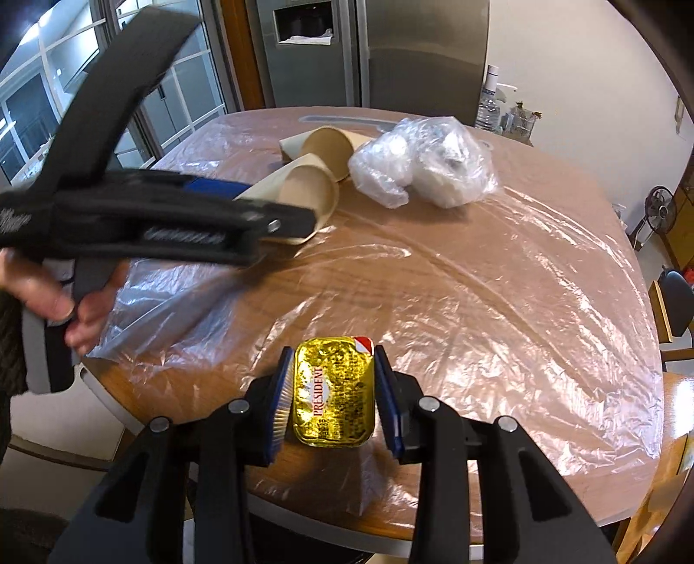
Question: What's the depth to the gold foil butter portion at column 334, row 390?
Answer: About 10.6 centimeters from the camera.

Question: How far does the table at column 477, row 282 lie from the point of view of this shot?
Answer: The camera is 16.0 centimeters from the table at column 477, row 282.

Question: Range to the spot at column 170, row 331?
Answer: It's roughly 15.6 centimeters from the lens.

Question: Camera-to-spot at column 389, row 488 range?
Answer: That's 10.1 centimeters.

